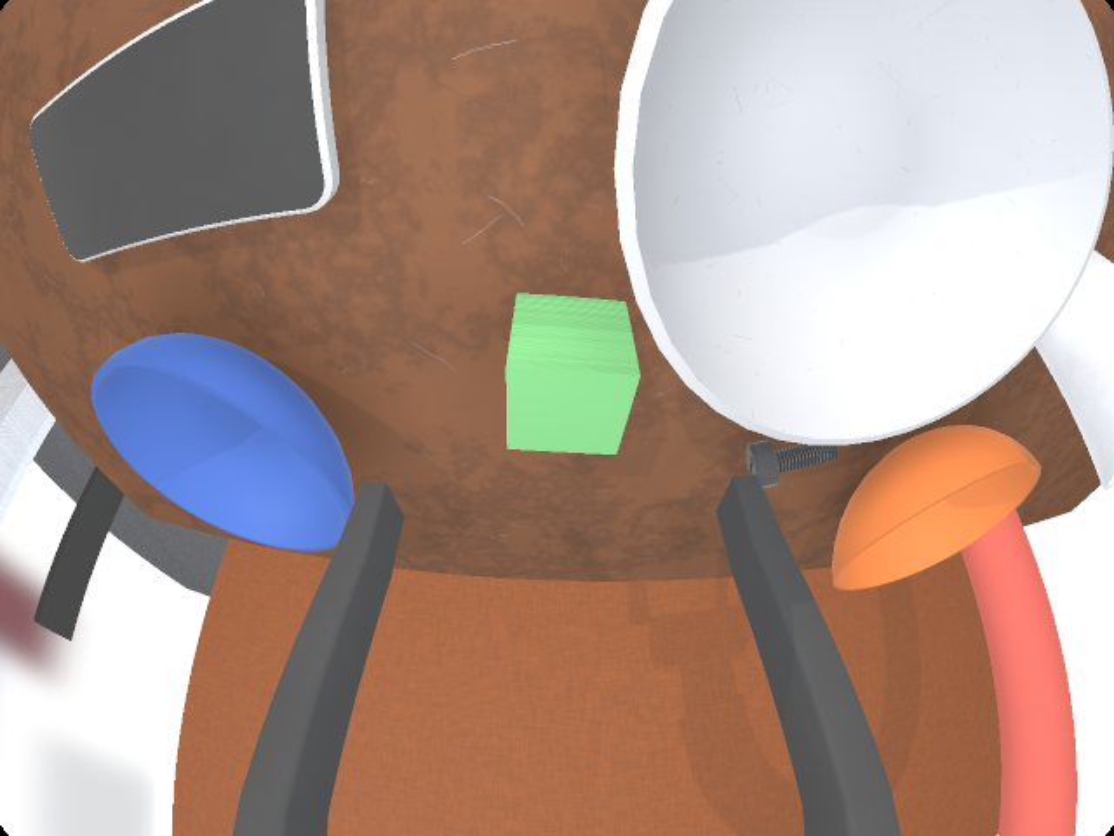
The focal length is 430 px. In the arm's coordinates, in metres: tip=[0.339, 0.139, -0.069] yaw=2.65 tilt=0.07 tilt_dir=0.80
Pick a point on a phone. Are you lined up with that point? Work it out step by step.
Phone: at (209, 145)
Spot straight below the gripper: (560, 421)
Offset right in the picture ≈ -0.105 m
Offset up in the picture ≈ 0.095 m
Picture right, in the arm's axes = (cos(yaw), sin(yaw)) = (cos(2.65), sin(2.65)) = (-0.882, 0.472)
Picture up, in the arm's axes = (-sin(yaw), cos(yaw)) = (-0.472, -0.882)
Move = offset right × picture right + offset up × picture up = -0.105 × (-0.882, 0.472) + 0.095 × (-0.472, -0.882) = (0.048, -0.133) m
Target = tip + move = (0.339, 0.139) + (0.048, -0.133) = (0.387, 0.006) m
Distance to move = √(0.048² + (-0.133)²) = 0.141 m
Lined up (within 0.02 m)? 0.141 ≥ 0.02, so no
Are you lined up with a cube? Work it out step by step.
Cube: at (570, 375)
Spot straight below the gripper: (560, 421)
Offset right in the picture ≈ 0.003 m
Offset up in the picture ≈ 0.020 m
Picture right, in the arm's axes = (cos(yaw), sin(yaw)) = (cos(2.65), sin(2.65)) = (-0.882, 0.472)
Picture up, in the arm's axes = (-sin(yaw), cos(yaw)) = (-0.472, -0.882)
Move = offset right × picture right + offset up × picture up = 0.003 × (-0.882, 0.472) + 0.020 × (-0.472, -0.882) = (-0.012, -0.016) m
Target = tip + move = (0.339, 0.139) + (-0.012, -0.016) = (0.327, 0.123) m
Distance to move = √((-0.012)² + (-0.016)²) = 0.02000 m
Lined up (within 0.02 m)? 0.02000 ≥ 0.02, so no
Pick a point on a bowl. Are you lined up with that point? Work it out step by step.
Bowl: at (858, 199)
Spot straight below the gripper: (560, 421)
Offset right in the picture ≈ 0.094 m
Offset up in the picture ≈ 0.070 m
Picture right, in the arm's axes = (cos(yaw), sin(yaw)) = (cos(2.65), sin(2.65)) = (-0.882, 0.472)
Picture up, in the arm's axes = (-sin(yaw), cos(yaw)) = (-0.472, -0.882)
Move = offset right × picture right + offset up × picture up = 0.094 × (-0.882, 0.472) + 0.070 × (-0.472, -0.882) = (-0.116, -0.017) m
Target = tip + move = (0.339, 0.139) + (-0.116, -0.017) = (0.223, 0.122) m
Distance to move = √((-0.116)² + (-0.017)²) = 0.117 m
Lined up (within 0.02 m)? 0.117 ≥ 0.02, so no
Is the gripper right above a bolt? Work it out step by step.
Bolt: at (784, 458)
Spot straight below the gripper: (560, 421)
Offset right in the picture ≈ 0.107 m
Offset up in the picture ≈ -0.054 m
Picture right, in the arm's axes = (cos(yaw), sin(yaw)) = (cos(2.65), sin(2.65)) = (-0.882, 0.472)
Picture up, in the arm's axes = (-sin(yaw), cos(yaw)) = (-0.472, -0.882)
Move = offset right × picture right + offset up × picture up = 0.107 × (-0.882, 0.472) + (-0.054) × (-0.472, -0.882) = (-0.069, 0.098) m
Target = tip + move = (0.339, 0.139) + (-0.069, 0.098) = (0.270, 0.237) m
Distance to move = √((-0.069)² + 0.098²) = 0.120 m
Lined up (within 0.02 m)? 0.120 ≥ 0.02, so no
